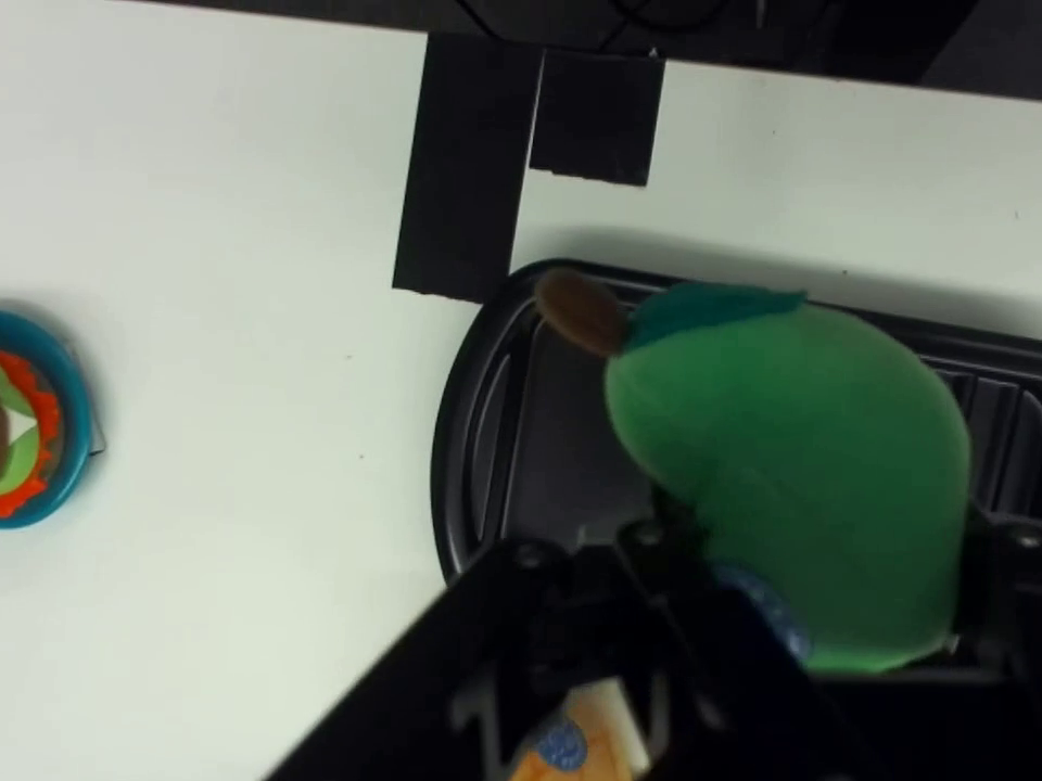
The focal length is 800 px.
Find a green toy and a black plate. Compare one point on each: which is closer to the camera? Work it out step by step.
Green toy: pixel (786, 419), depth: about 13.4 cm
Black plate: pixel (534, 475), depth: about 33.7 cm
Depths: 13.4 < 33.7
Closer to the camera: green toy
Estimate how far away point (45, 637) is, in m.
0.377
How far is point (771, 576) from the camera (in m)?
0.129
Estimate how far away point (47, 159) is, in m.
0.359
